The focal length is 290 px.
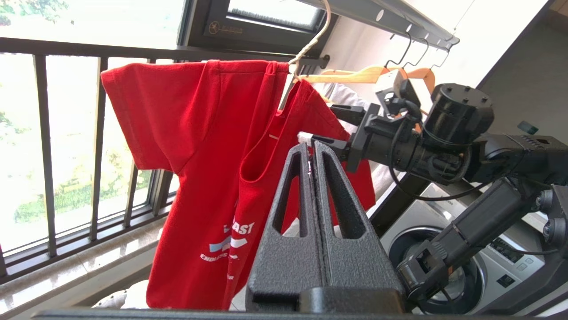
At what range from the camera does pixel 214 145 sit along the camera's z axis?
17.53 inches

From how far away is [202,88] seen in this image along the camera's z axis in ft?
1.333

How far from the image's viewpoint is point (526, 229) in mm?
1325

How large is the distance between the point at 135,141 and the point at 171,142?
0.169 feet

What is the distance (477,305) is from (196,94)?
5.215 feet

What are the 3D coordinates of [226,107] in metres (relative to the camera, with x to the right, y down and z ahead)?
(-0.084, -0.084, 0.427)

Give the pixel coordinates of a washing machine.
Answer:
[418,214]

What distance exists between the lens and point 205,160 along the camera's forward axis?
452mm

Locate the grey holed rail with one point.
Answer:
(394, 20)

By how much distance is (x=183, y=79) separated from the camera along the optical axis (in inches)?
15.87

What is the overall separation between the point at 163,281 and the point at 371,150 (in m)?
0.468

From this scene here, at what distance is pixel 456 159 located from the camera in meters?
0.370

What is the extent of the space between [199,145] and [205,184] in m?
0.068

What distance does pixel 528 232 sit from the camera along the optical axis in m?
1.316

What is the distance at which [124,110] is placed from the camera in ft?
1.314

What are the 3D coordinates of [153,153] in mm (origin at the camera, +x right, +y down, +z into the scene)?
(-198, -18, 438)
